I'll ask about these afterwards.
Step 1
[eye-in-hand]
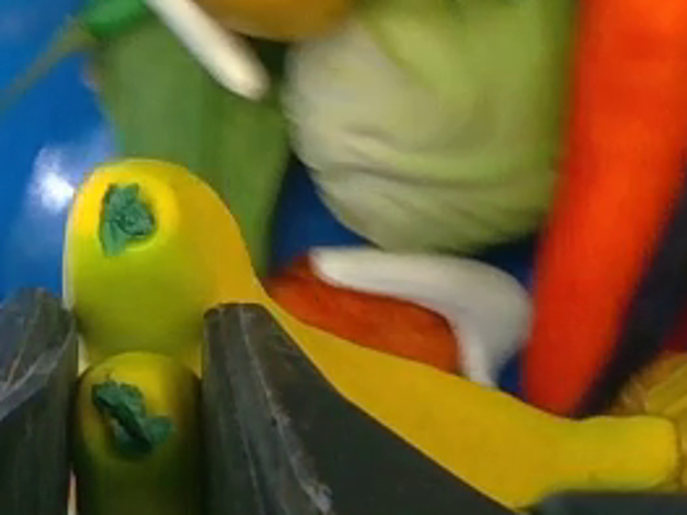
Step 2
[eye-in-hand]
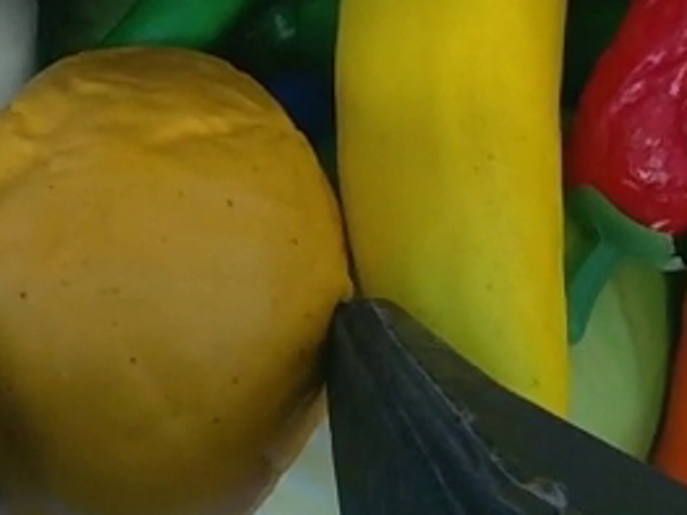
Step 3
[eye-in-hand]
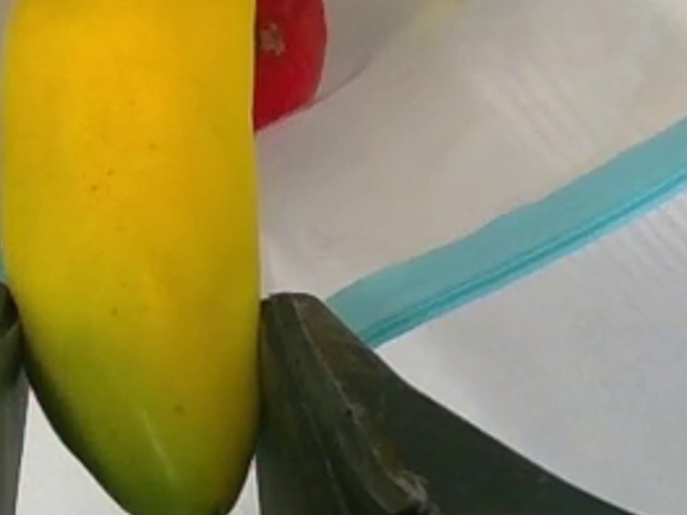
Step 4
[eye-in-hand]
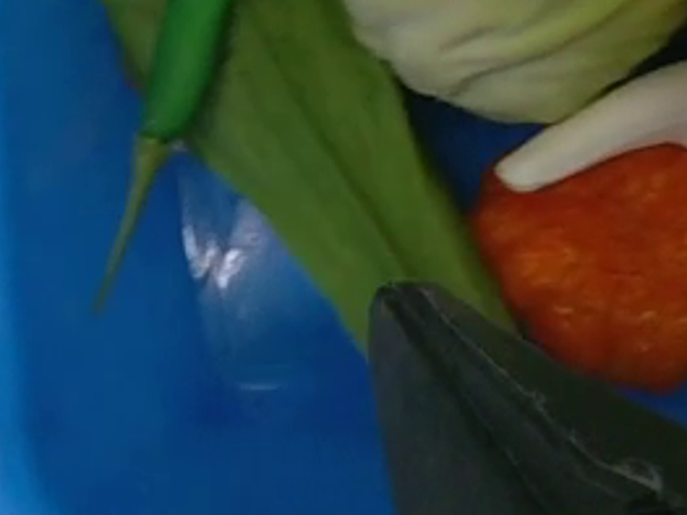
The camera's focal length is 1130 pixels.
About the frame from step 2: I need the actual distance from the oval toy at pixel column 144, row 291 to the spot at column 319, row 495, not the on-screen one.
Around 7.9cm, point to point.
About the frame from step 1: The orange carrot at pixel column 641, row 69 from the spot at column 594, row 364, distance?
I'd say 8.1cm.
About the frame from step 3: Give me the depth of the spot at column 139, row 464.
I'd estimate 12.7cm.
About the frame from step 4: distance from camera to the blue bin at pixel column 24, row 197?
26.6cm, roughly.
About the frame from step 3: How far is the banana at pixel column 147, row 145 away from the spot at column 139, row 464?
About 3.7cm apart.
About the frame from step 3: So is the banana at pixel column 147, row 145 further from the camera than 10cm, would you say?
yes
